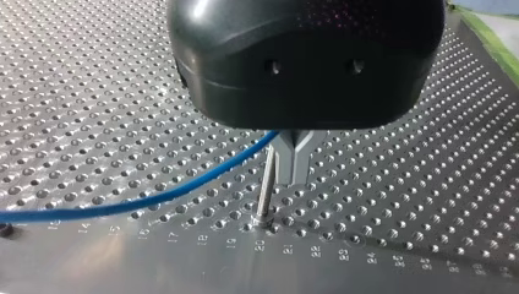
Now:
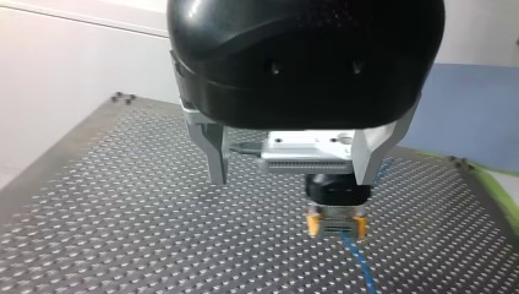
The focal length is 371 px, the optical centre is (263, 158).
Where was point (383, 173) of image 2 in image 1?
hidden
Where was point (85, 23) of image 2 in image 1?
out of view
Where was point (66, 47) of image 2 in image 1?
out of view
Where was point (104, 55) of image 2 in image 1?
out of view
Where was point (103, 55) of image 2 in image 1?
out of view
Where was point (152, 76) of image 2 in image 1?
out of view
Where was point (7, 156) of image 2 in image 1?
out of view
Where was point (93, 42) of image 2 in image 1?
out of view
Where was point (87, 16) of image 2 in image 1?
out of view
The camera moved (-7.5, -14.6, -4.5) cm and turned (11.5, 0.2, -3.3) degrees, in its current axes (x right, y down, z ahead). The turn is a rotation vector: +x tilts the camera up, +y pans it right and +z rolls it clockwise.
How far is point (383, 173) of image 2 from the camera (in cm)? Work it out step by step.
In image 1: hidden, so can't triangulate
Estimated depth ≈ 74.0 cm
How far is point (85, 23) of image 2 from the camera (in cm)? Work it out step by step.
In image 1: out of view, so can't triangulate
Estimated depth ≈ 122.2 cm
